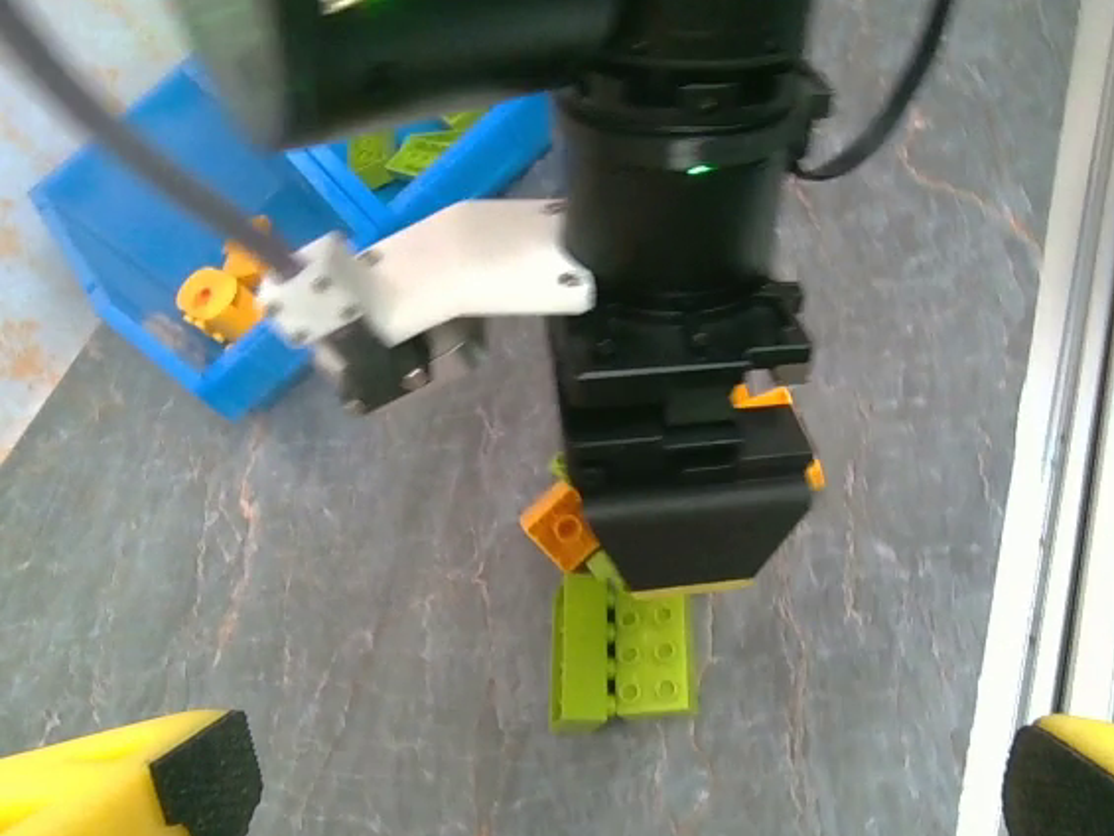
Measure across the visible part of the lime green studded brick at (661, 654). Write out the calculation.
Real size ~ 3.3 cm
Edge pixels: (616, 656), (691, 653)
Size in pixels = sqrt((691 - 616)**2 + (656 - 653)**2) = 75 px
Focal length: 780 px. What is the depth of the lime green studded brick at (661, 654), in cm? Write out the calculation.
Distance = focal length * real size / size in pixels = 780 * 3.3 / 75 = 34.3 cm
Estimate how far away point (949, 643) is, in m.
0.32
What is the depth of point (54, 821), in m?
0.06
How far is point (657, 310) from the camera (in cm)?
19.2
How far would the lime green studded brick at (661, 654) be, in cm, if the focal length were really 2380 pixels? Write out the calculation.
Distance = focal length * real size / size in pixels = 2380 * 3.3 / 75 = 104.7 cm
